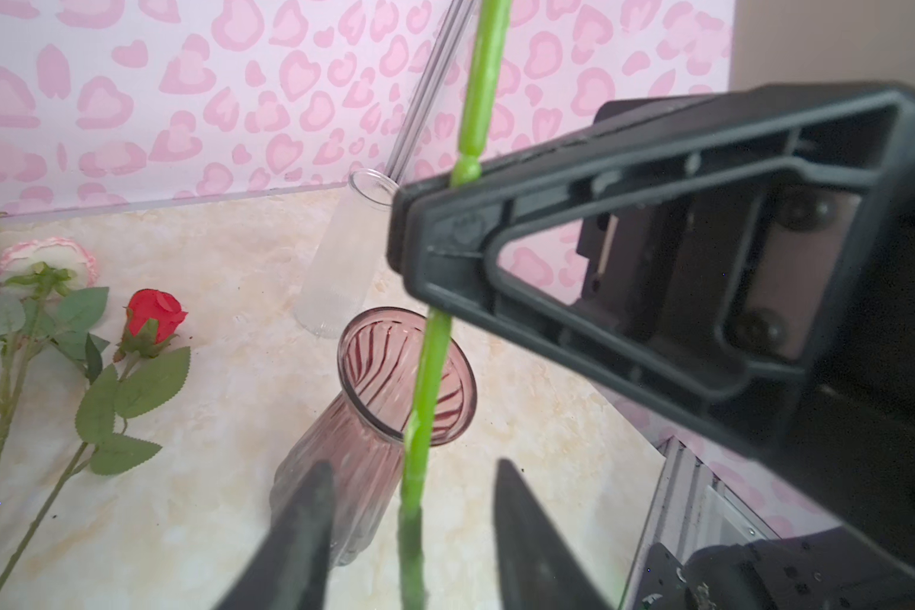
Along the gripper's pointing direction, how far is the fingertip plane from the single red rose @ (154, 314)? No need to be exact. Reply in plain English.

Along the tool axis, the single red rose @ (154, 314) sits beyond the tool tip by 27 centimeters.

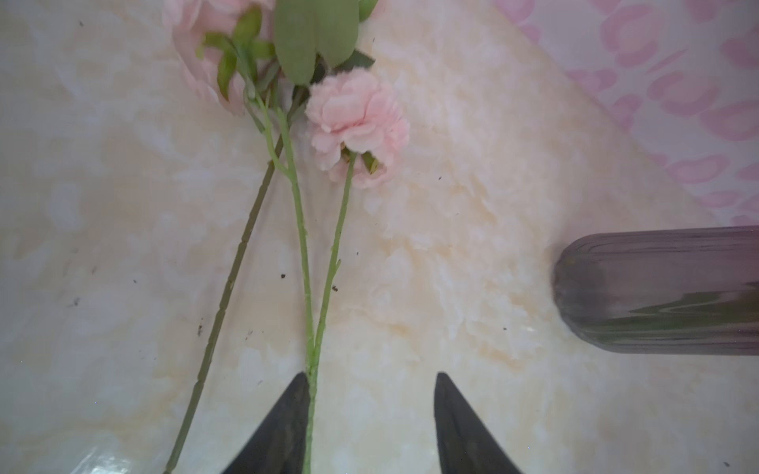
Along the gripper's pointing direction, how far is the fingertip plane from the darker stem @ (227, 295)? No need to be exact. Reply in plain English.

Along the tool axis, the darker stem @ (227, 295) sits beyond the tool tip by 7 centimeters.

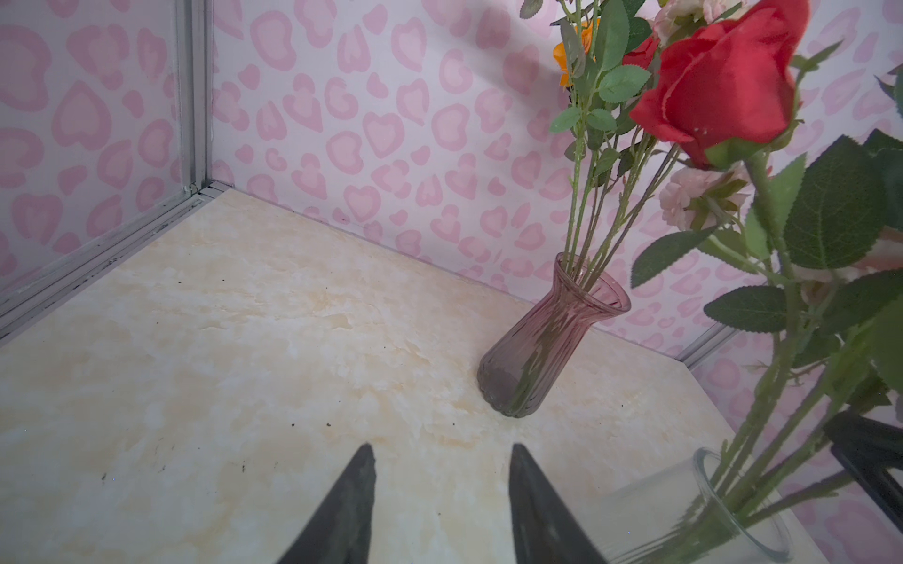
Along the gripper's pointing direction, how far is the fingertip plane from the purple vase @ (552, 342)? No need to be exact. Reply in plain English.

Along the tool axis, the purple vase @ (552, 342) sits beyond the tool tip by 26 centimeters.

